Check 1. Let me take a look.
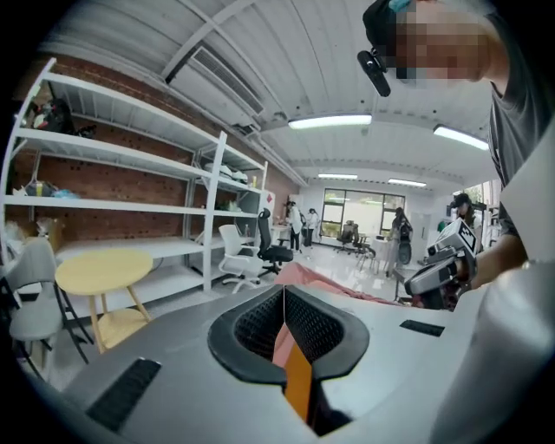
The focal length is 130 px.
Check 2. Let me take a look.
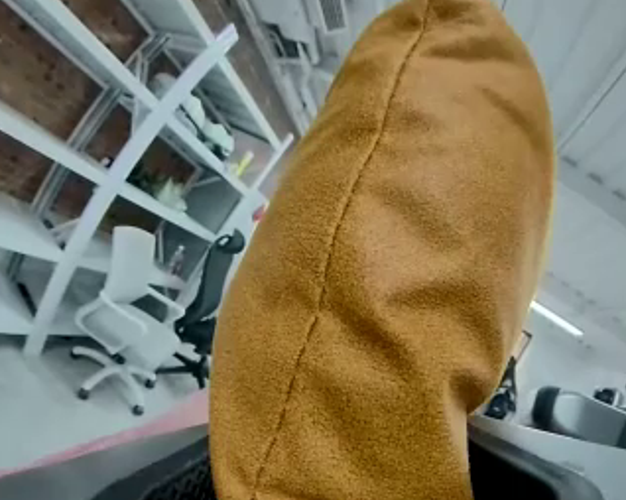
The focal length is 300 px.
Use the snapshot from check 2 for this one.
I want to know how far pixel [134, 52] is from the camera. Measured from the camera, pixel [134, 52] is 153 centimetres away.
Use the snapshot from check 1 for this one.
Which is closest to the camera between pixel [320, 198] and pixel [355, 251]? Between pixel [320, 198] and pixel [355, 251], the one more in the foreground is pixel [355, 251].
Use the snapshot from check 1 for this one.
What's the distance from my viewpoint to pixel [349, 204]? The depth at pixel [349, 204] is 510 centimetres.
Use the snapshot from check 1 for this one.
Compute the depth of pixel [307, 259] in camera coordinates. From where the picture was taken, pixel [307, 259] is about 335 centimetres away.
